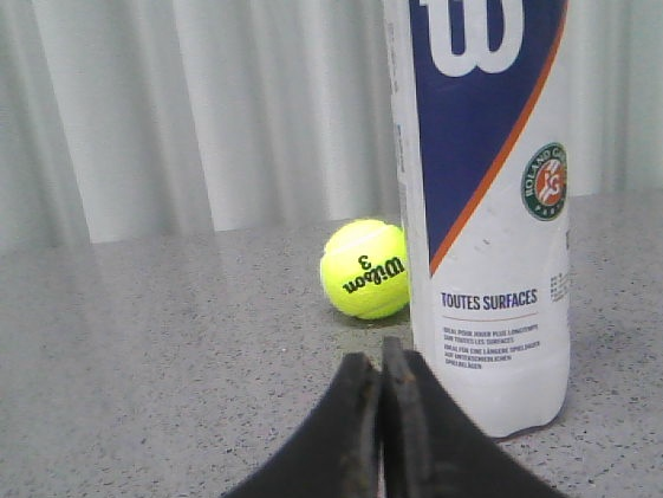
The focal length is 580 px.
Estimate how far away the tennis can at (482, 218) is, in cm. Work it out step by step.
Physical span: about 6.7 cm
Edge pixels: (403, 219), (567, 218)
Span in pixels = sqrt((567 - 403)^2 + (219 - 218)^2) = 164 px
Distance = focal length * physical span / span in pixels = 580 * 6.7 / 164 = 23.7 cm
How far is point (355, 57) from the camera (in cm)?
61.0
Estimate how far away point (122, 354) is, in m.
0.380
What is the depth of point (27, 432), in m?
0.303
